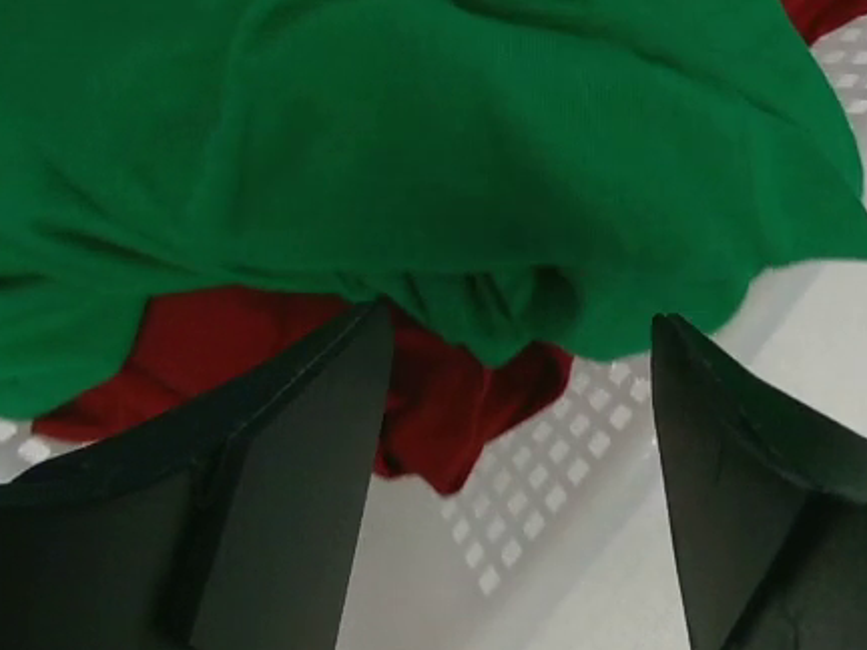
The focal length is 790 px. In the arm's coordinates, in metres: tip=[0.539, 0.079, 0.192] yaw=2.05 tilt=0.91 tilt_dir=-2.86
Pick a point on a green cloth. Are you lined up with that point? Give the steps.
Green cloth: at (492, 83)
Spot straight below the gripper: (477, 305)
Offset right in the image: about -0.001 m
Offset up in the image: about 0.051 m
Image right, in the arm's axes = (cos(yaw), sin(yaw)) = (cos(2.05), sin(2.05)) = (-0.461, 0.887)
Image up, in the arm's axes = (-sin(yaw), cos(yaw)) = (-0.887, -0.461)
Move = offset right * image right + offset up * image up = -0.001 * (-0.461, 0.887) + 0.051 * (-0.887, -0.461) = (-0.045, -0.024) m
New position = tip + move = (0.539, 0.079) + (-0.045, -0.024) = (0.494, 0.055) m
Length of the move = sqrt((-0.045)^2 + (-0.024)^2) = 0.051 m
Lined up (within 0.02 m)? 0.051 >= 0.02, so no
